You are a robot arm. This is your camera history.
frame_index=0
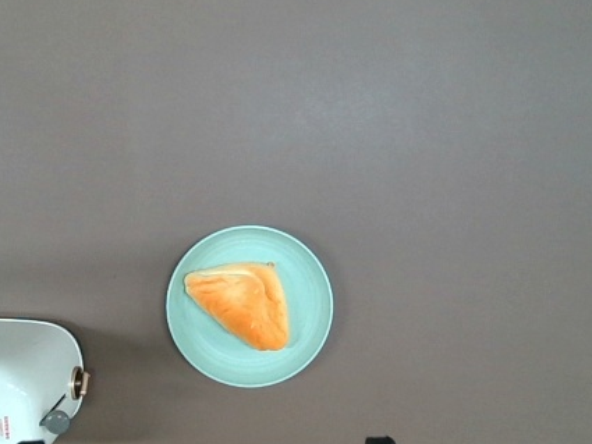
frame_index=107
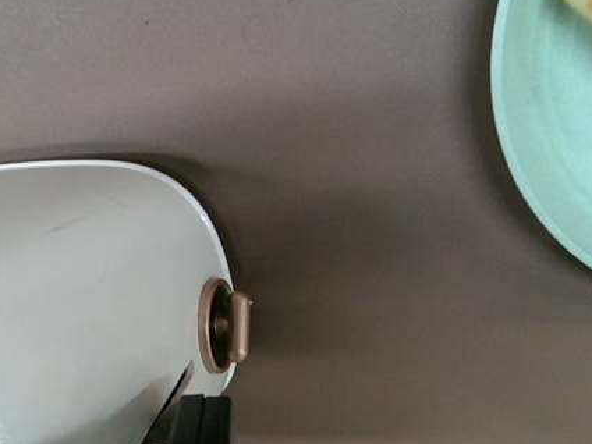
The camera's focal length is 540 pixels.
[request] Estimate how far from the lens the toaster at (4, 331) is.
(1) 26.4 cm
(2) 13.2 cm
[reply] 2
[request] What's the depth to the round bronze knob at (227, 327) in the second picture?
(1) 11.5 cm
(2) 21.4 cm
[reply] 2
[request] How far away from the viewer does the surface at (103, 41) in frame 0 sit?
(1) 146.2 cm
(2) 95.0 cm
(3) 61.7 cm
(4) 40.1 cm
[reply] 3
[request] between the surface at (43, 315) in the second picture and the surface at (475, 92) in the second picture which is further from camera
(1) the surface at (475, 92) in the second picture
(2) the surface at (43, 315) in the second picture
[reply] 1
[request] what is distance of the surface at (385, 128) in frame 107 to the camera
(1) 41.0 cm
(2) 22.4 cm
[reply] 2
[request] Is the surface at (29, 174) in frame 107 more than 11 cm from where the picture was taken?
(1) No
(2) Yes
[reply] 2
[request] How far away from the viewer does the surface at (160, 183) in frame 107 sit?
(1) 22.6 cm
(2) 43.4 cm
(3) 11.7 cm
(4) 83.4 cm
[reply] 1
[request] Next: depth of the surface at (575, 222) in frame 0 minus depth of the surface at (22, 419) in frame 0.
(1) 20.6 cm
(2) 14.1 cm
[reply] 1
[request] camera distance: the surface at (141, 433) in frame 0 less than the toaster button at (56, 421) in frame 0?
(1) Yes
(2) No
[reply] 2
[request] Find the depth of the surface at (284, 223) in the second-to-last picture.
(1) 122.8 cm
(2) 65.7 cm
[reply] 2
